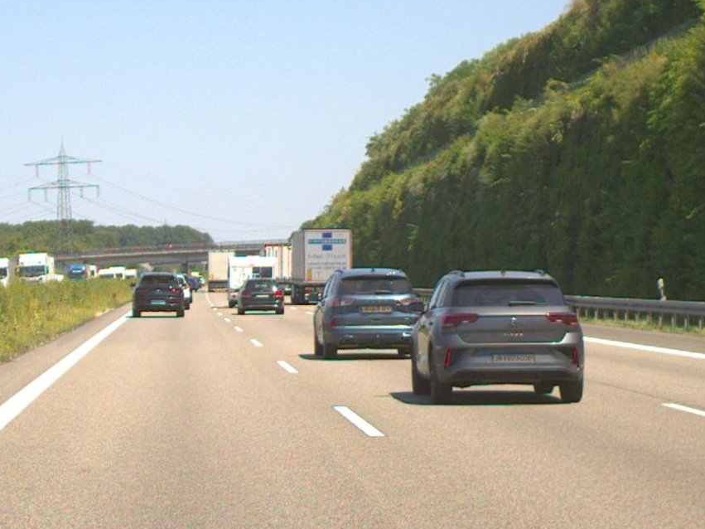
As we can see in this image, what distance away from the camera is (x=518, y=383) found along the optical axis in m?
31.9

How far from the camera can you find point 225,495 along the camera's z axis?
19.4 metres

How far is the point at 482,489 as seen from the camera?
19874 mm

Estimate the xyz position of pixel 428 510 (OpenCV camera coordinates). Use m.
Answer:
(0.48, 1.56, 18.16)

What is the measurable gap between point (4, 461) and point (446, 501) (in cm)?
506

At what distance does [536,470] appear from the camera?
21.8 metres

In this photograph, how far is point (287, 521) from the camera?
17.4 meters

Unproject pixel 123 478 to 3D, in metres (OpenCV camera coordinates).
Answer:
(-1.68, 1.55, 20.71)

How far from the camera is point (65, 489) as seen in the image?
19.7 m

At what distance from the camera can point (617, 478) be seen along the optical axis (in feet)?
68.1

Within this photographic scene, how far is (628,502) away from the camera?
18.9m

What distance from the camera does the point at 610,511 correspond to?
59.3 feet

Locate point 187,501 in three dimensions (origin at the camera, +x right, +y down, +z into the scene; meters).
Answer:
(-1.10, 1.57, 18.88)
